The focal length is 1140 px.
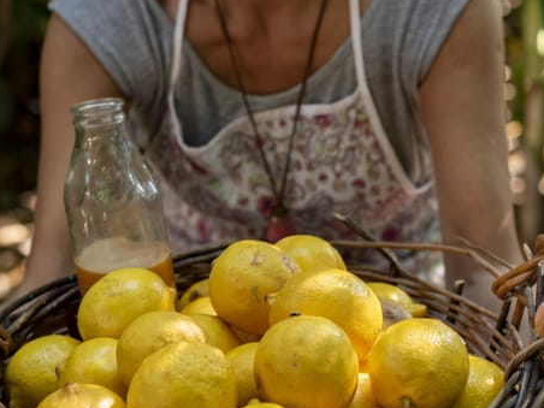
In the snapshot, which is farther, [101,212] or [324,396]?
[101,212]

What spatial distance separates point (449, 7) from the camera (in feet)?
5.43

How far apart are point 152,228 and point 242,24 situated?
20.2 inches

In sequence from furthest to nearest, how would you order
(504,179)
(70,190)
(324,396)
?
(504,179)
(70,190)
(324,396)

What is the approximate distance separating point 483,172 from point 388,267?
20 centimetres

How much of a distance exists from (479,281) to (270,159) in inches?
16.5

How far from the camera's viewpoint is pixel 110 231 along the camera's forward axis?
1.34m

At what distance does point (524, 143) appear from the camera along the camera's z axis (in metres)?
2.88

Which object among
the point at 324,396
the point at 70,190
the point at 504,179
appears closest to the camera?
the point at 324,396

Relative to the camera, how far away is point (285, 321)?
1035 mm

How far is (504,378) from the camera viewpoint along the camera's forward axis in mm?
1101

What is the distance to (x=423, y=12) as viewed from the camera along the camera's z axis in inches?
65.8

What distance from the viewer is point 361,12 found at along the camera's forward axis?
171 centimetres

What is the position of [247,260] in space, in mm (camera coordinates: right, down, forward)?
(-25, 58, 1162)

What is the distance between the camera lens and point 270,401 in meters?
1.04

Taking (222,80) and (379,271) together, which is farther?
(222,80)

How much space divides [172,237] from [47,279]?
1.28ft

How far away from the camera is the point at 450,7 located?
166 cm

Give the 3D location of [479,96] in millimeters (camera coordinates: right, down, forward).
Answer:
(300, -155, 1649)

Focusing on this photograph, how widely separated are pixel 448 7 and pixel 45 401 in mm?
903

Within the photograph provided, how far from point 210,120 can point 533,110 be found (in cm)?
130

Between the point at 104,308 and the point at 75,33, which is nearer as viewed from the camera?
the point at 104,308

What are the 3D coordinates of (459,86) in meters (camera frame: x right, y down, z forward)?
(0.27, -0.17, 1.66)
